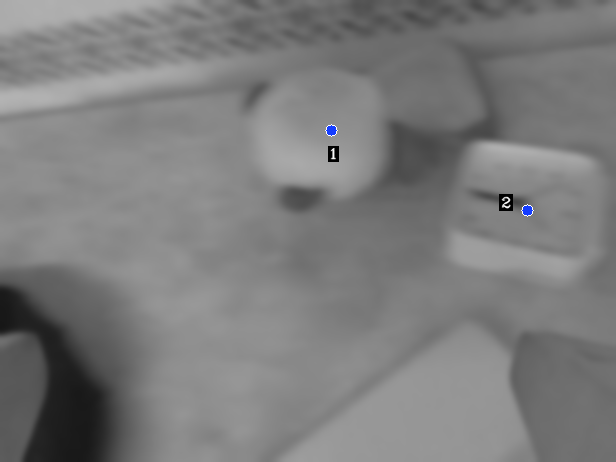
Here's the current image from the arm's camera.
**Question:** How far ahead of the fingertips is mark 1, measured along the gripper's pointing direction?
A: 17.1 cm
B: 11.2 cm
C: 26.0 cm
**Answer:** C: 26.0 cm

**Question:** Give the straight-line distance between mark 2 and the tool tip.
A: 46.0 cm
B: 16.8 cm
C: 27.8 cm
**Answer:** C: 27.8 cm

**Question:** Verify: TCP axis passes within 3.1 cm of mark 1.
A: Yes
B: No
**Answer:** B: No

